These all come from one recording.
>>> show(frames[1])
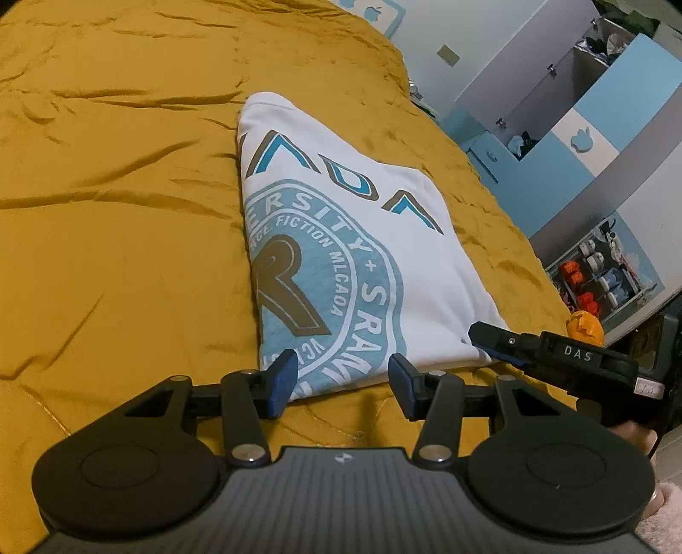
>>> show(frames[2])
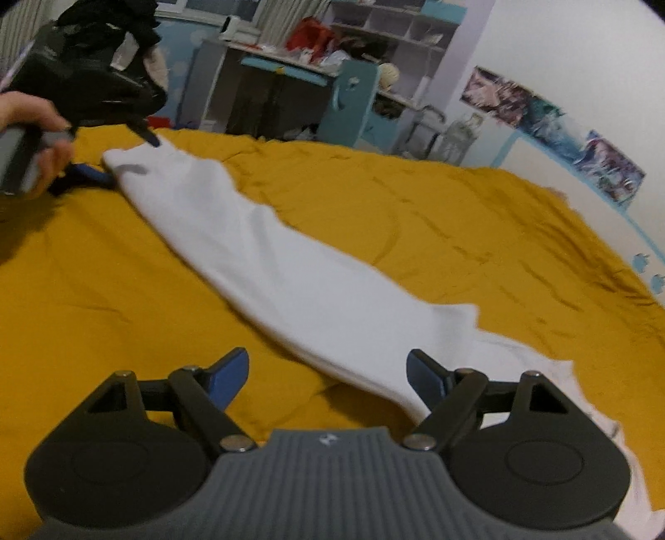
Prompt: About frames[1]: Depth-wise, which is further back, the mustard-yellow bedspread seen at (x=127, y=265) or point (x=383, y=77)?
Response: point (x=383, y=77)

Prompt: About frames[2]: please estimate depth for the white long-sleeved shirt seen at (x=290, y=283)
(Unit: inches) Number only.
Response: 10.3

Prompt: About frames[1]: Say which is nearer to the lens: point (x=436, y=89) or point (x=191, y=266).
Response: point (x=191, y=266)

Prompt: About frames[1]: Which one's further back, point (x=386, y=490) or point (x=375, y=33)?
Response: point (x=375, y=33)

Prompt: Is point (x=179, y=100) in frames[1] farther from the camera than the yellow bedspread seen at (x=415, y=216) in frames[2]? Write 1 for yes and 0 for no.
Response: 0

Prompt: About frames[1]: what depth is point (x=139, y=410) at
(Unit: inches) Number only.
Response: 2.8

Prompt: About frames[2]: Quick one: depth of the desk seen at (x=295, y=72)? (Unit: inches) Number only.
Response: 65.0

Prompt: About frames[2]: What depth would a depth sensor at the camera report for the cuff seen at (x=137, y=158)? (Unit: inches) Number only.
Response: 11.5

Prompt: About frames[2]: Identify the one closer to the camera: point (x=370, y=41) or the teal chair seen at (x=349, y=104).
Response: teal chair seen at (x=349, y=104)

